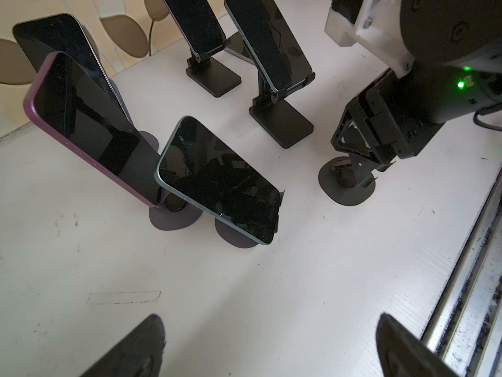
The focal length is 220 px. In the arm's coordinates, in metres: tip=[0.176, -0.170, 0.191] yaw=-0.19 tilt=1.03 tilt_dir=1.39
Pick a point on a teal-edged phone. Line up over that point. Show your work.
Teal-edged phone: at (218, 180)
Spot straight below the gripper: (273, 342)
Gap right in the image ≈ -0.051 m
Gap up in the image ≈ 0.128 m
Image right, in the arm's axes = (cos(yaw), sin(yaw)) = (cos(-0.19), sin(-0.19)) = (0.982, -0.189)
Image up, in the arm's axes = (-sin(yaw), cos(yaw)) = (0.189, 0.982)
Move = gap right × image right + gap up × image up = -0.051 × (0.982, -0.189) + 0.128 × (0.189, 0.982) = (-0.026, 0.135) m
Goal = tip + move = (0.176, -0.170) + (-0.026, 0.135) = (0.150, -0.035) m
Distance to move = √((-0.026)² + 0.135²) = 0.137 m
Already lined up (within 0.02 m)? 0.137 ≥ 0.02, so no
